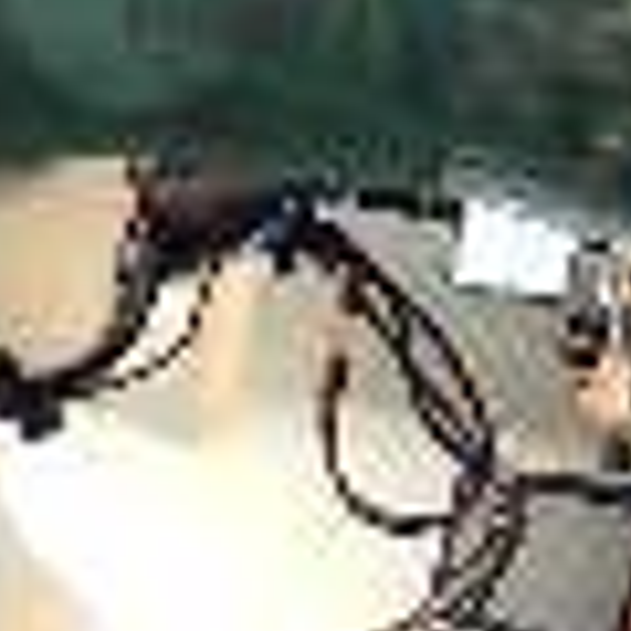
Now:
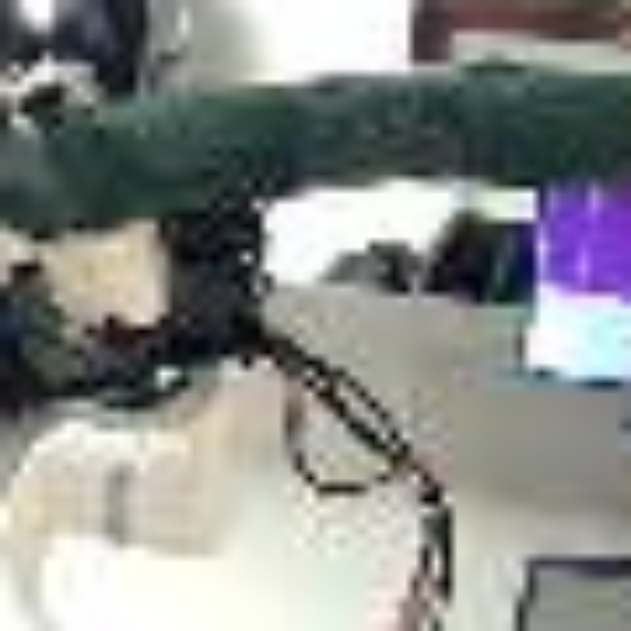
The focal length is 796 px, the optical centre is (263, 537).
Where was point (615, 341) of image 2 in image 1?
[544, 259]
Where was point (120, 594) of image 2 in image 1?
[59, 498]
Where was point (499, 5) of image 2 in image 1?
out of view
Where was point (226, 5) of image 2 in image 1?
out of view
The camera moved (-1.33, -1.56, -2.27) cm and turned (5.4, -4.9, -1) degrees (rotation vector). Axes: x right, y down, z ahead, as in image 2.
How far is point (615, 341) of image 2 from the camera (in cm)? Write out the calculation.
In image 1: (544, 259)
Lens distortion: too large to triangulate
Estimated depth ≈ 191.0 cm
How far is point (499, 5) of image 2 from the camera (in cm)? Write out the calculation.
In image 1: out of view, so can't triangulate
Estimated depth ≈ 323.7 cm
